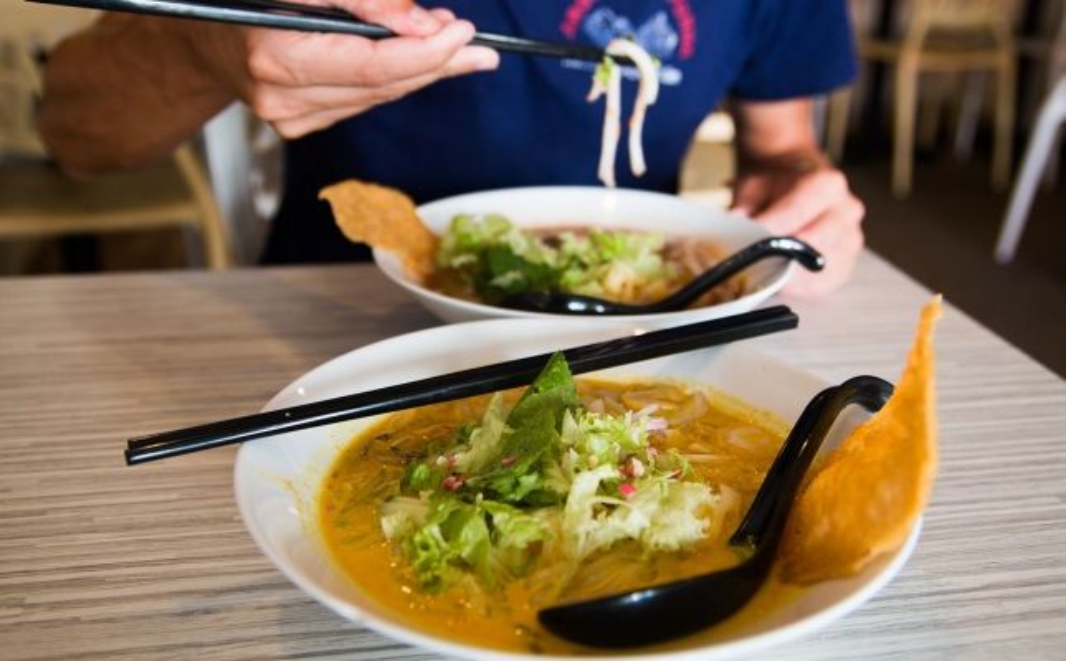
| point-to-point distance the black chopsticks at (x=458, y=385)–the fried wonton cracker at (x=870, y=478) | 6.5 in |
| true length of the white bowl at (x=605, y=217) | 9.2 in |
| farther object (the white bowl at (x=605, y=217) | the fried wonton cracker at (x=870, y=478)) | the white bowl |
